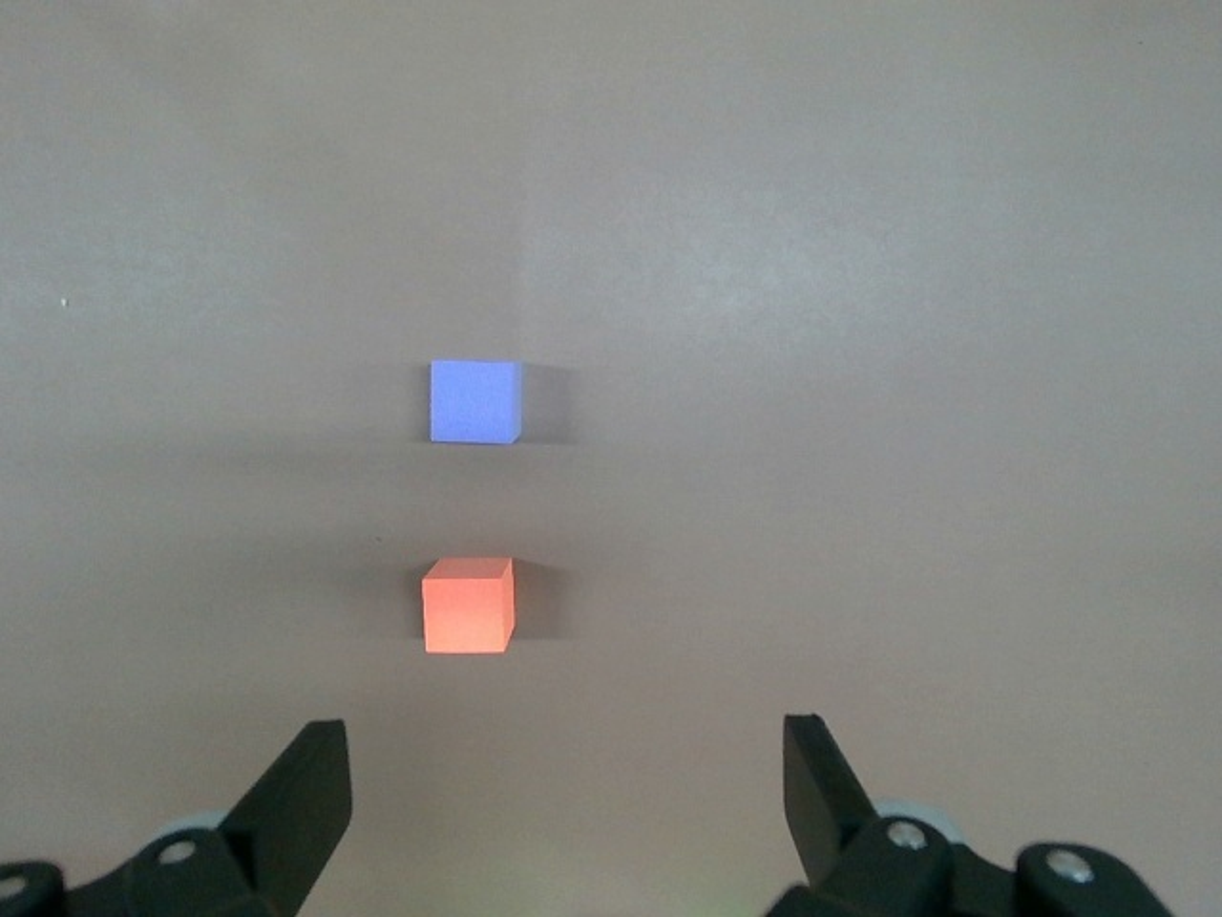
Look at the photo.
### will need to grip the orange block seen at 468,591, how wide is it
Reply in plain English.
Probably around 0.068 metres.

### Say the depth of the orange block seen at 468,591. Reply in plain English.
Its depth is about 0.569 metres.

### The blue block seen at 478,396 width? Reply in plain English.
The blue block seen at 478,396: about 0.064 metres.

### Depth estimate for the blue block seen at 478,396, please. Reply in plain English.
It's about 0.543 metres away.

